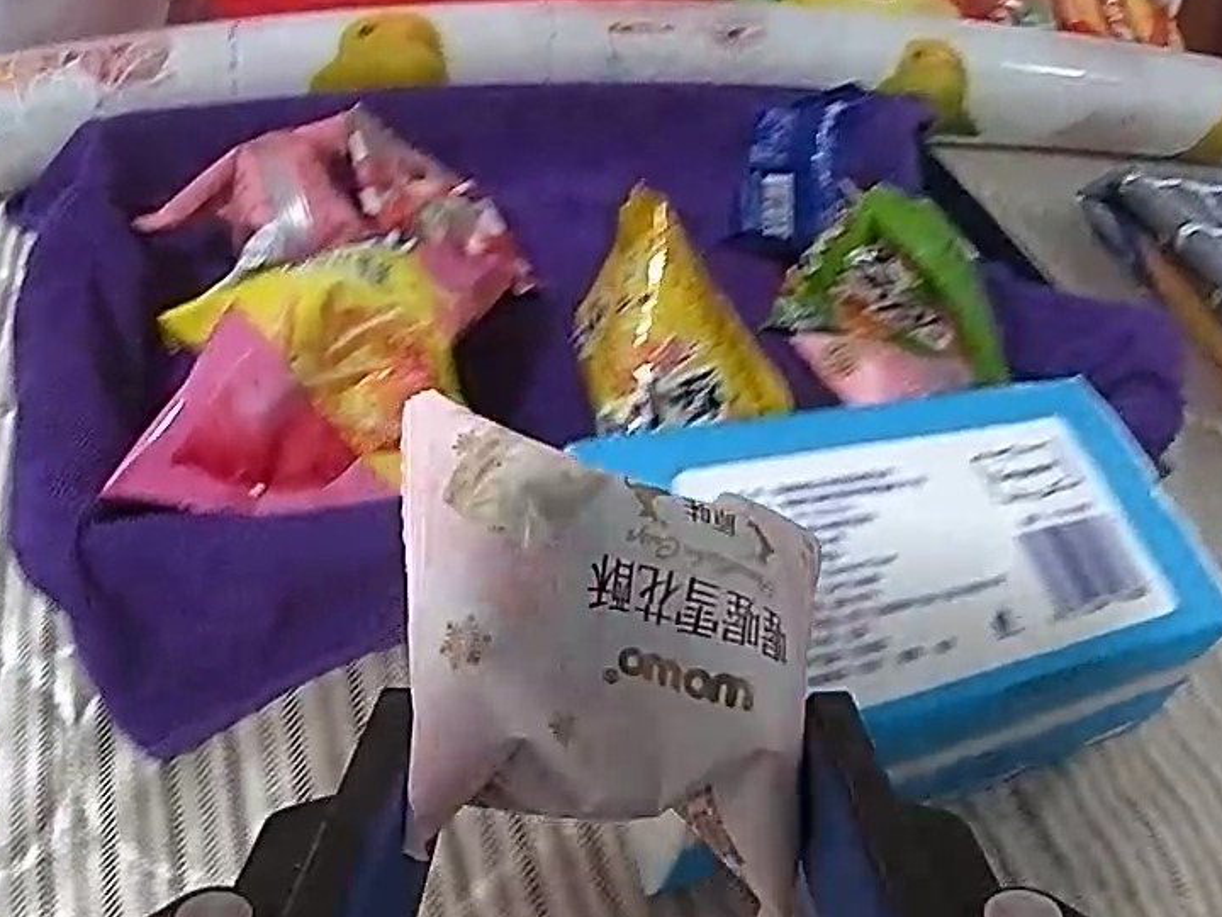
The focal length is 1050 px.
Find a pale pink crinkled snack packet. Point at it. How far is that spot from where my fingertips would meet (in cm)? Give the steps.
Where the fingertips would meet: pixel (611, 725), depth ≈ 13.1 cm
Pale pink crinkled snack packet: pixel (608, 641), depth ≈ 10.6 cm
Forward = object depth - fingertip depth = 10.6 - 13.1 = -2.5 cm
Right of the fingertips ≈ 0.0 cm
Down from the fingertips ≈ -1.6 cm
Distance = sqrt(forward^2 + right^2 + down^2) = sqrt((-2.5)^2 + 0.0^2 + (-1.6)^2) = 3.0 cm
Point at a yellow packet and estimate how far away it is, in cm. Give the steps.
Location: (664, 350)
Edges: (586, 380), (720, 293)
Size in the image = sqrt((720 - 586)^2 + (380 - 293)^2) = 160 px
Physical size ≈ 4.5 cm
Depth = focal length * physical size / size in the image = 1050 * 4.5 / 160 = 29.5 cm
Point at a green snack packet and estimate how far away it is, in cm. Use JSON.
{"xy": [890, 274], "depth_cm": 30.7}
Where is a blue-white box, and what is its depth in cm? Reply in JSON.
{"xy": [1022, 595], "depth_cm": 21.9}
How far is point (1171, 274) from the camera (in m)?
0.423
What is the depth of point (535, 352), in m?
0.330
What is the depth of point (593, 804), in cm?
10.3
